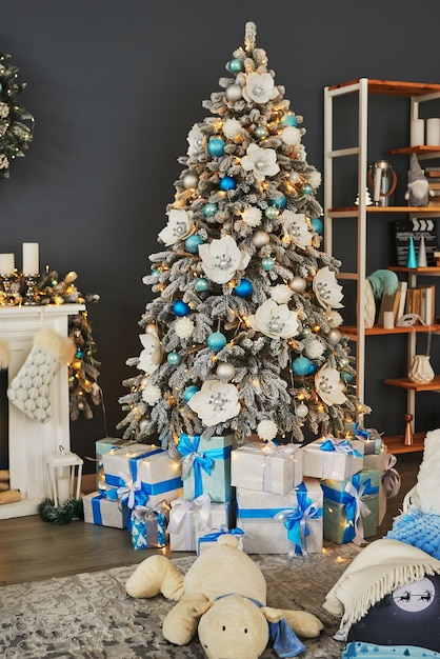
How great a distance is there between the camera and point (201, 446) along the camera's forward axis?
148 inches

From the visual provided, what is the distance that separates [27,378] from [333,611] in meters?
1.84

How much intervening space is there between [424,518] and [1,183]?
2603mm

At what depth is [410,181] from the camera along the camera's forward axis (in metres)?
5.20

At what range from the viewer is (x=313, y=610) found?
3080 mm

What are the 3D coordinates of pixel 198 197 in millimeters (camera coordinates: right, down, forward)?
(-95, -579, 3947)

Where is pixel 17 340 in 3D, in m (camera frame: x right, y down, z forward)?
(-0.93, 0.05, 4.15)

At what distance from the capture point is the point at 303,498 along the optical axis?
11.9 ft

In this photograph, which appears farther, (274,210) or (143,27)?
(143,27)

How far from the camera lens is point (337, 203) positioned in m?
5.20

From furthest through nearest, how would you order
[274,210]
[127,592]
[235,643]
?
1. [274,210]
2. [127,592]
3. [235,643]

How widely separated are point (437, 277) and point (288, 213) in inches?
79.1

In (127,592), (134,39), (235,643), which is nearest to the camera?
(235,643)

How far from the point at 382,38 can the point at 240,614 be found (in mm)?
3757

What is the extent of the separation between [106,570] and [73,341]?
1.21 meters

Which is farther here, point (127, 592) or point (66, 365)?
point (66, 365)

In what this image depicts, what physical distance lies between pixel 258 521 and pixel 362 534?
477mm

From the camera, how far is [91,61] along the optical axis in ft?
14.7

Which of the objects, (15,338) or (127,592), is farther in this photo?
(15,338)

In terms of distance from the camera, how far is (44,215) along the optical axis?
442cm

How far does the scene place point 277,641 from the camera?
2783 millimetres

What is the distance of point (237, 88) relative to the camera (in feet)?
12.7

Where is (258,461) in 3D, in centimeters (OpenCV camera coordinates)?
(15, 53, 362)
